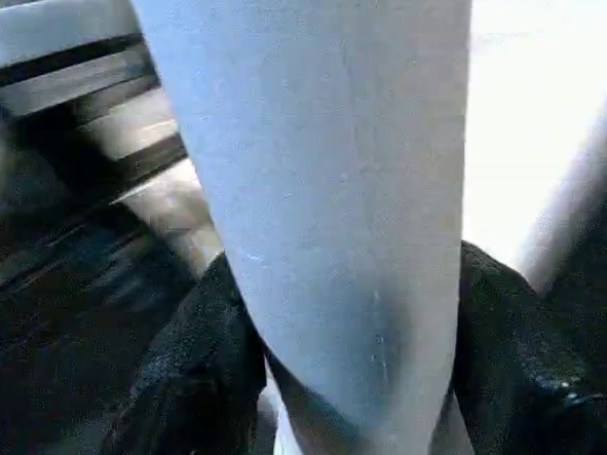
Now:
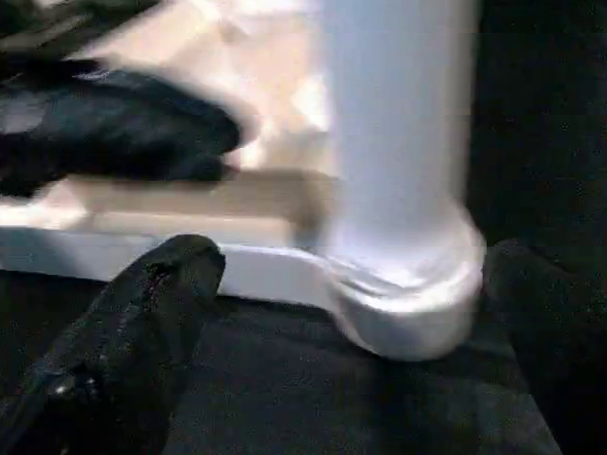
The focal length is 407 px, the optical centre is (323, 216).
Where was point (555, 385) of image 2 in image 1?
on the gripper
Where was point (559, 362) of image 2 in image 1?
on the gripper
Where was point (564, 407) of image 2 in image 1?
on the gripper
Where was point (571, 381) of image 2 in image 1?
on the gripper
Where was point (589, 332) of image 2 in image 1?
on the gripper
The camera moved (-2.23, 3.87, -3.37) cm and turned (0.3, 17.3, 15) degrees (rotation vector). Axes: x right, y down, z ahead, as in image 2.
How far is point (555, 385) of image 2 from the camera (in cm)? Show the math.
Match in image 1: it moves with the camera, so can't triangulate
Estimated depth ≈ 8.6 cm
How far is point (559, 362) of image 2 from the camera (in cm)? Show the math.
Match in image 1: it moves with the camera, so can't triangulate
Estimated depth ≈ 8.5 cm
